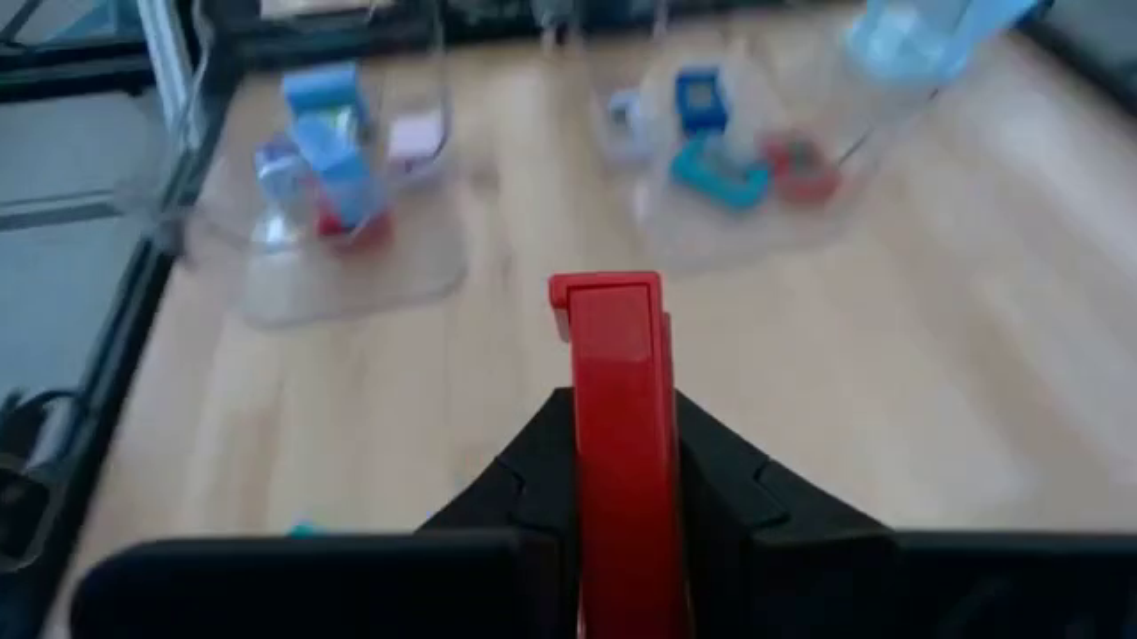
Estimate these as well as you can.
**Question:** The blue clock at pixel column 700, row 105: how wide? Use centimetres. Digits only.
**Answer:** 3.7

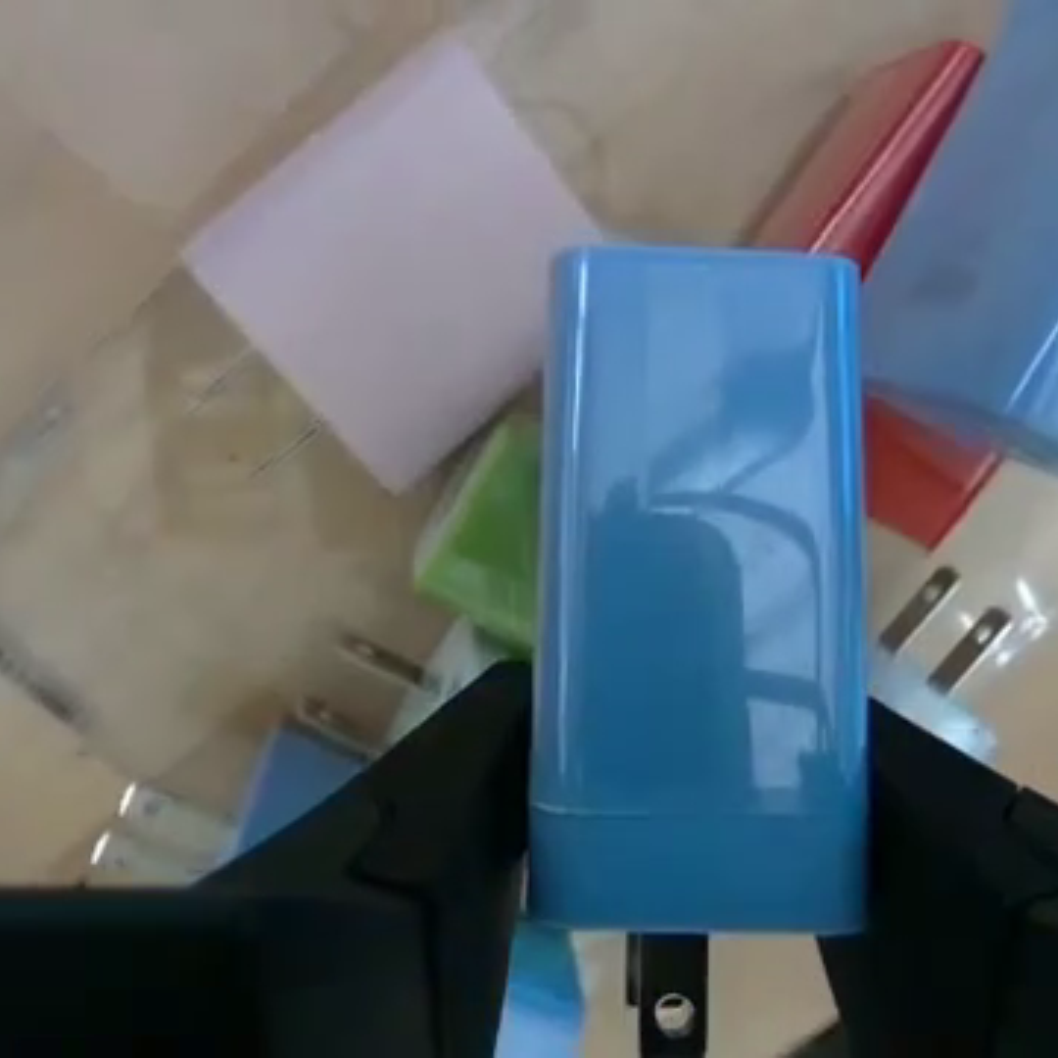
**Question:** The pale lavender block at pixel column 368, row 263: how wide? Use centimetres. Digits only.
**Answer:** 4.2

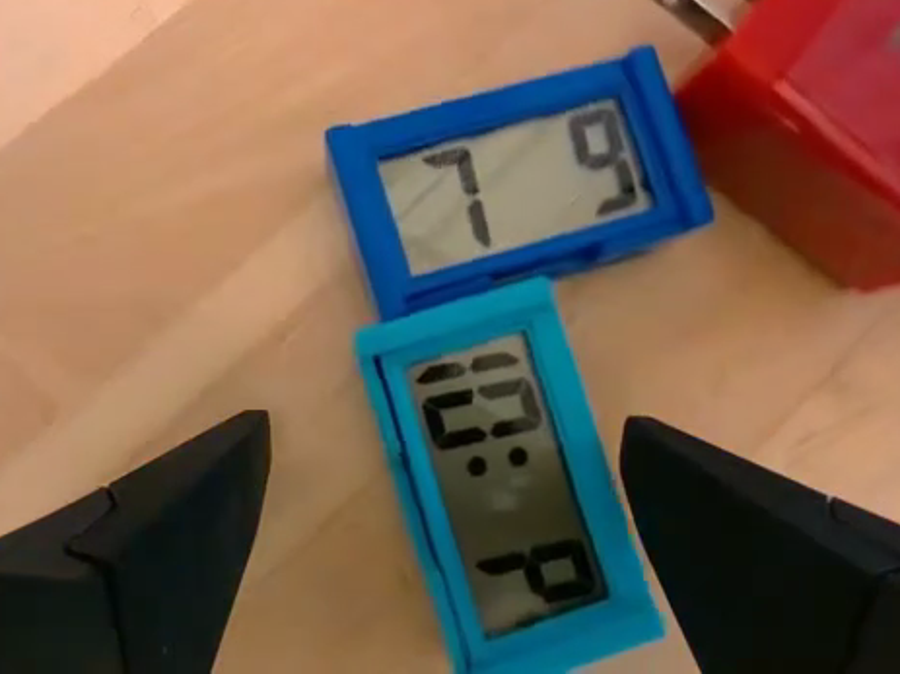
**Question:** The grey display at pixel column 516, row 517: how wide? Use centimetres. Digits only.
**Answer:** 2.1

